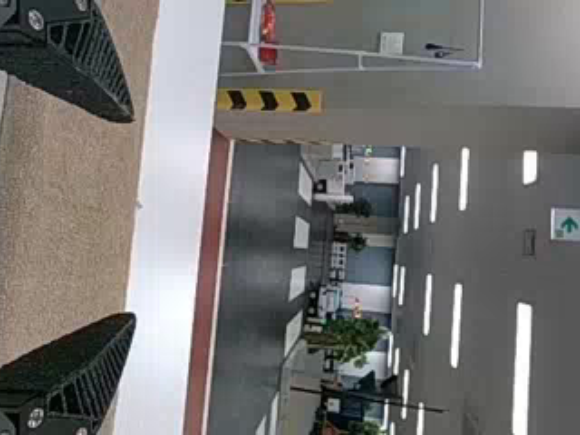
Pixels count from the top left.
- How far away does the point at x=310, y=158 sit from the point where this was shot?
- 291.8in.
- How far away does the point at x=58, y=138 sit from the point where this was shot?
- 11.7in.
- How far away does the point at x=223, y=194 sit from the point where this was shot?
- 123.7in.
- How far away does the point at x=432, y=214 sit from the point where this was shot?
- 337.8in.
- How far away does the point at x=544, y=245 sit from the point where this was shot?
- 135.5in.
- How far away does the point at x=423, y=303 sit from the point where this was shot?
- 352.1in.
